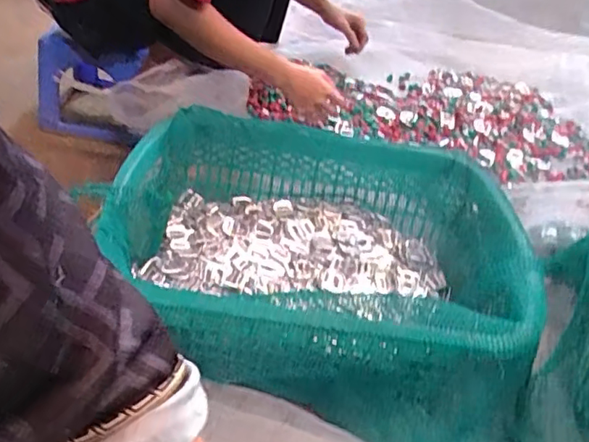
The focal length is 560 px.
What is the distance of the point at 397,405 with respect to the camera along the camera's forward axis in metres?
0.557

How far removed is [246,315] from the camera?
501 mm

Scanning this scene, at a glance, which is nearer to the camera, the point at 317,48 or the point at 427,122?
the point at 427,122

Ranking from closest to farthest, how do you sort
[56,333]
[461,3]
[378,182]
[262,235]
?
[56,333]
[262,235]
[378,182]
[461,3]

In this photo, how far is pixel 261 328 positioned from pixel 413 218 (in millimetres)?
412

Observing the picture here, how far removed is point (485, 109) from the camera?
4.033 feet

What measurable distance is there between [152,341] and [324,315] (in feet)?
0.825

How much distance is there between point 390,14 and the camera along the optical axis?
1605 mm

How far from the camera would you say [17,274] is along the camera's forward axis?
201 millimetres

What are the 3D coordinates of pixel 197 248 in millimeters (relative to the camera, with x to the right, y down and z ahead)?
(-115, 32, 658)

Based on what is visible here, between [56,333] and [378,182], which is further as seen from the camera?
[378,182]

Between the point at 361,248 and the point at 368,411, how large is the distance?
0.230 meters

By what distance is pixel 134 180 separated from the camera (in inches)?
25.50

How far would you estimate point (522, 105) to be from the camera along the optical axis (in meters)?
1.347

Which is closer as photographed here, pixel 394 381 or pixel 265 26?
pixel 394 381

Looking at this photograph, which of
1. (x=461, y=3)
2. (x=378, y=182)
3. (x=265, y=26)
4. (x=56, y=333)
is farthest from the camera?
(x=461, y=3)

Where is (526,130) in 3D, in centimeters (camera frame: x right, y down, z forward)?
(49.4, -19.4, 123.6)

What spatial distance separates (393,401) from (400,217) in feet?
1.162

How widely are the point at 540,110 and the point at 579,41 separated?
451 millimetres

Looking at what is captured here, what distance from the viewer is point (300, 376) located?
0.530 m

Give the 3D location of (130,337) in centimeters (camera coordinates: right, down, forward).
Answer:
(-7.6, 5.4, 25.6)

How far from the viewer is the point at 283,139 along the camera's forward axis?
0.774 meters

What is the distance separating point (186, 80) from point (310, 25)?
511 millimetres
